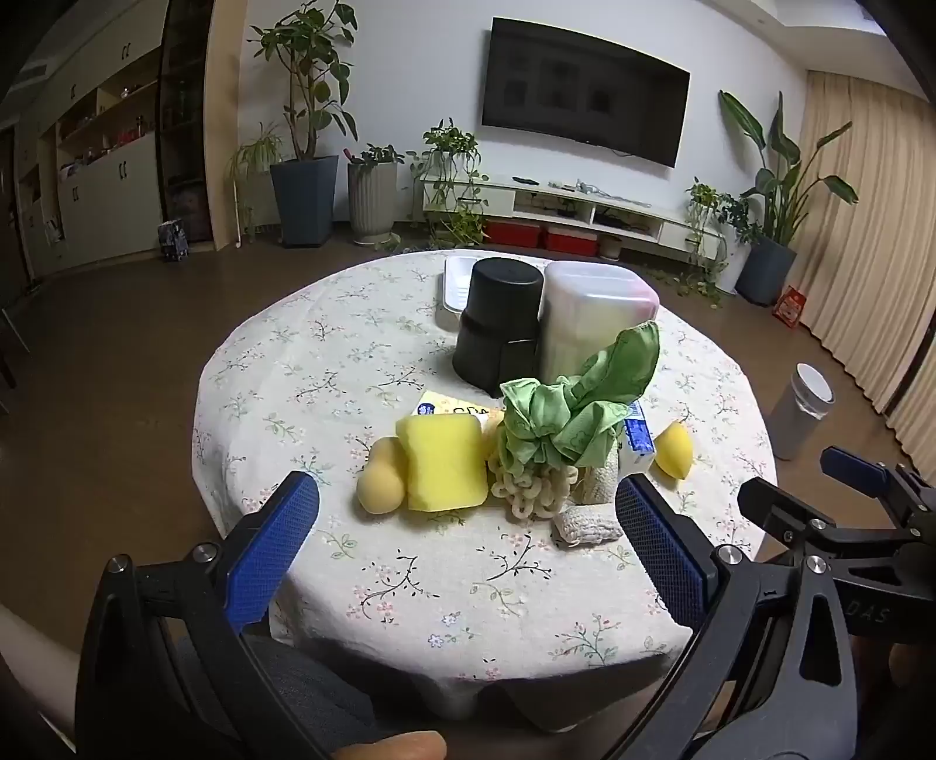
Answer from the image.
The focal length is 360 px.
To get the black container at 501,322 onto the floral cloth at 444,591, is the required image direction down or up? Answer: down
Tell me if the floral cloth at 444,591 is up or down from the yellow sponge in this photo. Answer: down
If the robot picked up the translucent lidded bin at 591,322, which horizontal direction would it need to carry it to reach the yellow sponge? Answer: left
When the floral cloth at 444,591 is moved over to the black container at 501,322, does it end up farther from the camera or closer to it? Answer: farther
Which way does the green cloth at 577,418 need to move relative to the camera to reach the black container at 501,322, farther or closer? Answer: farther
